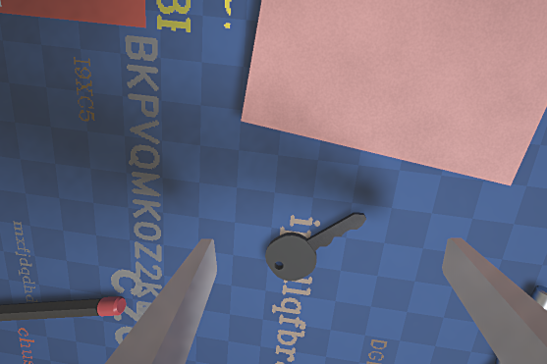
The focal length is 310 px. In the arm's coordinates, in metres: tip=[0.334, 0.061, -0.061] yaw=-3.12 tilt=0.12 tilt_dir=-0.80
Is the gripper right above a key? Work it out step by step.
Key: at (304, 248)
Where the gripper would land: (328, 214)
Error right in the picture ≈ -0.009 m
Error up in the picture ≈ -0.014 m
Picture right, in the arm's axes = (cos(yaw), sin(yaw)) = (cos(-3.12), sin(-3.12)) = (-1.000, -0.022)
Picture up, in the arm's axes = (-sin(yaw), cos(yaw)) = (0.022, -1.000)
Move = error right × picture right + error up × picture up = -0.009 × (-1.000, -0.022) + (-0.014) × (0.022, -1.000) = (0.009, 0.014) m
Target = tip + move = (0.334, 0.061) + (0.009, 0.014) = (0.343, 0.075) m
Distance to move = √(0.009² + 0.014²) = 0.017 m
Lined up (within 0.02 m)? 0.017 < 0.02, so yes
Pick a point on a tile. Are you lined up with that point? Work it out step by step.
Tile: at (420, 42)
Where the gripper would land: (328, 214)
Error right in the picture ≈ 0.028 m
Error up in the picture ≈ 0.063 m
Picture right, in the arm's axes = (cos(yaw), sin(yaw)) = (cos(-3.12), sin(-3.12)) = (-1.000, -0.022)
Picture up, in the arm's axes = (-sin(yaw), cos(yaw)) = (0.022, -1.000)
Move = error right × picture right + error up × picture up = 0.028 × (-1.000, -0.022) + 0.063 × (0.022, -1.000) = (-0.027, -0.064) m
Target = tip + move = (0.334, 0.061) + (-0.027, -0.064) = (0.307, -0.003) m
Distance to move = √((-0.027)² + (-0.064)²) = 0.069 m
Lined up (within 0.02 m)? 0.069 ≥ 0.02, so no
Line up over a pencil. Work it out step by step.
Pencil: at (54, 309)
Where the gripper would land: (328, 214)
Error right in the picture ≈ -0.126 m
Error up in the picture ≈ -0.048 m
Picture right, in the arm's axes = (cos(yaw), sin(yaw)) = (cos(-3.12), sin(-3.12)) = (-1.000, -0.022)
Picture up, in the arm's axes = (-sin(yaw), cos(yaw)) = (0.022, -1.000)
Move = error right × picture right + error up × picture up = -0.126 × (-1.000, -0.022) + (-0.048) × (0.022, -1.000) = (0.125, 0.051) m
Target = tip + move = (0.334, 0.061) + (0.125, 0.051) = (0.459, 0.112) m
Distance to move = √(0.125² + 0.051²) = 0.135 m
Already lined up (within 0.02 m)? 0.135 ≥ 0.02, so no
